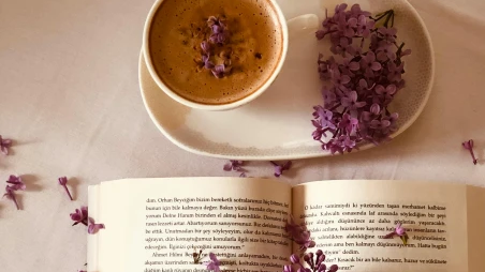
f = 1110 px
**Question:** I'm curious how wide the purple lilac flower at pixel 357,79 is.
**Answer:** 5.6 cm

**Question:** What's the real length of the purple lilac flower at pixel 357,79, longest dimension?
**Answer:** 9.3 cm

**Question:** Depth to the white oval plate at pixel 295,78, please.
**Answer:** 74.7 cm

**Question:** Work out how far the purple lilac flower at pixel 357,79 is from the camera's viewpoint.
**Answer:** 72.9 cm

